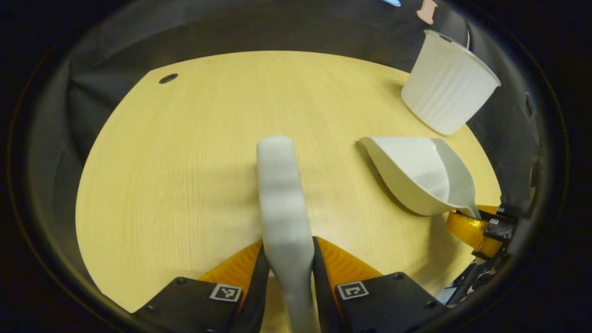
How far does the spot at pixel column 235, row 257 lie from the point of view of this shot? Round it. It's 11 centimetres away.
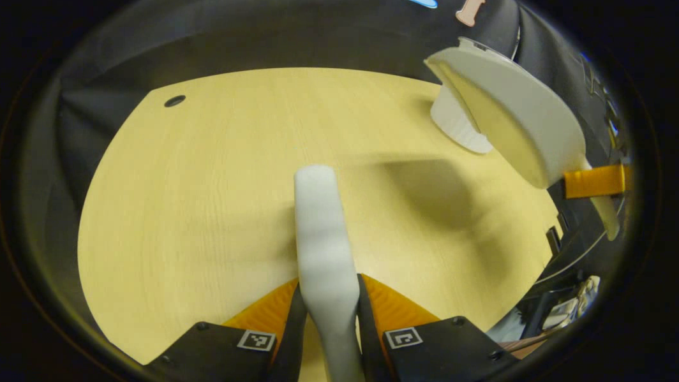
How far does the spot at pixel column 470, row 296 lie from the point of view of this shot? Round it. It's 23 centimetres away.
